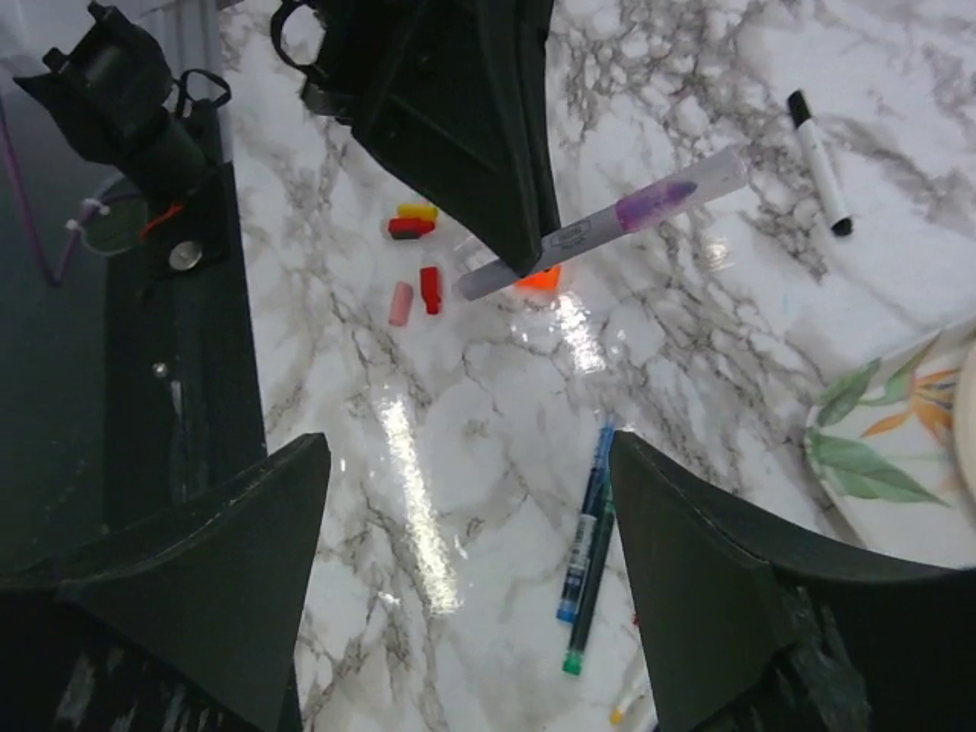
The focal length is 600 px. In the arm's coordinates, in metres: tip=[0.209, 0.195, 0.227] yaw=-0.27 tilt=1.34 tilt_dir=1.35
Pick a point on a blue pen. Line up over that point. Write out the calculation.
Blue pen: at (590, 510)
Going straight down, the gripper lands at: (548, 569)
Error right in the picture: about 0.026 m
Error up in the picture: about 0.030 m
Picture right, in the arm's axes = (cos(yaw), sin(yaw)) = (cos(-0.27), sin(-0.27)) = (0.964, -0.267)
Picture up, in the arm's axes = (-sin(yaw), cos(yaw)) = (0.267, 0.964)
Move = error right * picture right + error up * picture up = 0.026 * (0.964, -0.267) + 0.030 * (0.267, 0.964) = (0.033, 0.022) m
Goal = tip + move = (0.209, 0.195) + (0.033, 0.022) = (0.242, 0.217) m
Length of the move = sqrt(0.033^2 + 0.022^2) = 0.040 m
Already lined up (within 0.02 m)? 0.040 >= 0.02, so no
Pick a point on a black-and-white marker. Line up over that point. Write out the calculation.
Black-and-white marker: at (831, 197)
Going straight down, the gripper lands at: (548, 569)
Error right in the picture: about 0.196 m
Error up in the picture: about 0.220 m
Picture right, in the arm's axes = (cos(yaw), sin(yaw)) = (cos(-0.27), sin(-0.27)) = (0.964, -0.267)
Picture up, in the arm's axes = (-sin(yaw), cos(yaw)) = (0.267, 0.964)
Move = error right * picture right + error up * picture up = 0.196 * (0.964, -0.267) + 0.220 * (0.267, 0.964) = (0.248, 0.160) m
Goal = tip + move = (0.209, 0.195) + (0.248, 0.160) = (0.457, 0.355) m
Length of the move = sqrt(0.248^2 + 0.160^2) = 0.295 m
Already lined up (within 0.02 m)? 0.295 >= 0.02, so no
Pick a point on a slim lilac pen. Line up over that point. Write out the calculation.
Slim lilac pen: at (720, 174)
Going straight down, the gripper lands at: (548, 569)
Error right in the picture: about 0.074 m
Error up in the picture: about 0.079 m
Picture right, in the arm's axes = (cos(yaw), sin(yaw)) = (cos(-0.27), sin(-0.27)) = (0.964, -0.267)
Picture up, in the arm's axes = (-sin(yaw), cos(yaw)) = (0.267, 0.964)
Move = error right * picture right + error up * picture up = 0.074 * (0.964, -0.267) + 0.079 * (0.267, 0.964) = (0.092, 0.056) m
Goal = tip + move = (0.209, 0.195) + (0.092, 0.056) = (0.301, 0.251) m
Length of the move = sqrt(0.092^2 + 0.056^2) = 0.108 m
Already lined up (within 0.02 m)? 0.108 >= 0.02, so no
